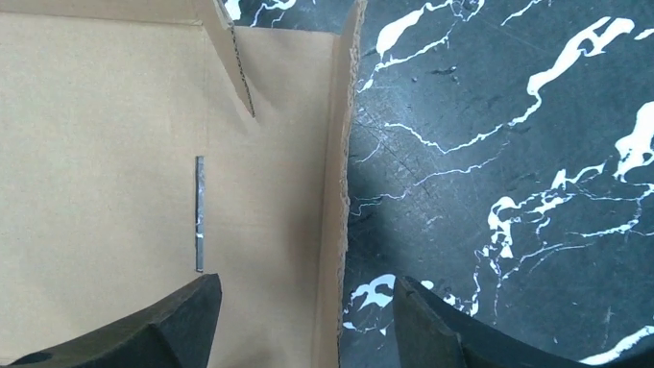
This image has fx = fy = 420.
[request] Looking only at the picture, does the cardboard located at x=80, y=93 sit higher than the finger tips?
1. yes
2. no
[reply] 1
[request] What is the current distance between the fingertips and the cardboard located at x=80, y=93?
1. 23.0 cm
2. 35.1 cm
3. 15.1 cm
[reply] 3
